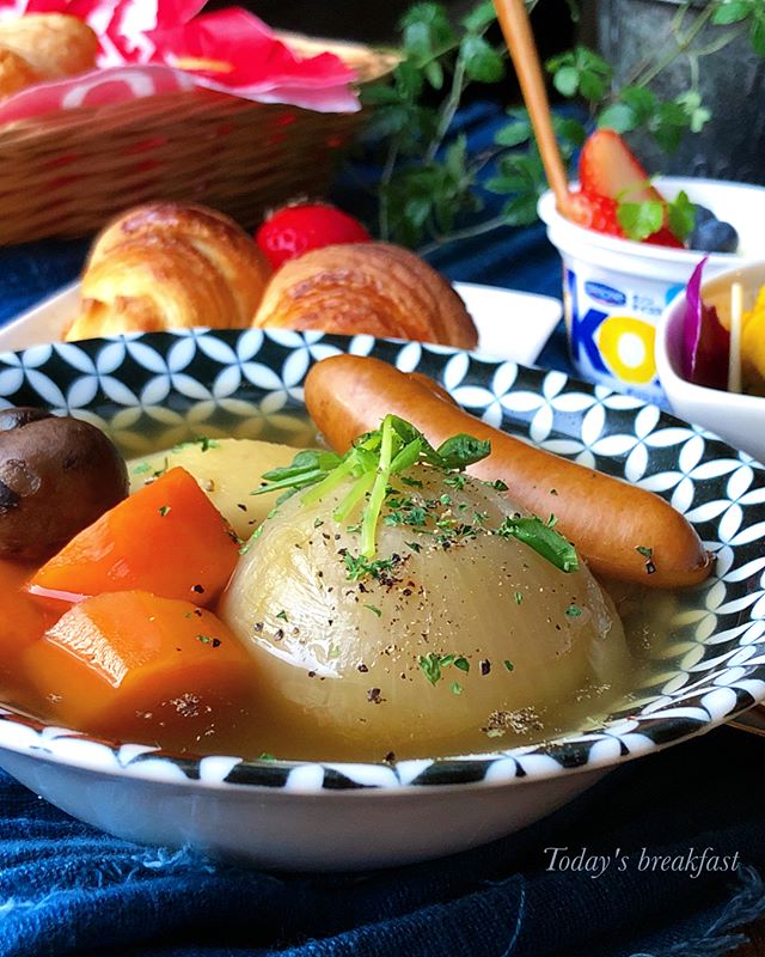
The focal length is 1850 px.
Q1. Given the purple pickled vegetable and the point at (85, 586), return the one closer to the camera. Answer in a sentence.
A1. I'd say the point at (85, 586).

Q2. Depth to the strawberry at (306, 231), please. Answer in a sentence.
A2. The depth is 58.4 cm.

Q3. The cooked sausage at (524, 467) from the strawberry at (306, 231), distance? Tell me briefly.
A3. Straight line: 20.5 cm.

Q4. Which is closer to where the photo was taken from, the orange carrot chunk at (144, 672) or the croissant at (366, 296)? Tell me briefly.
A4. Looks like the orange carrot chunk.

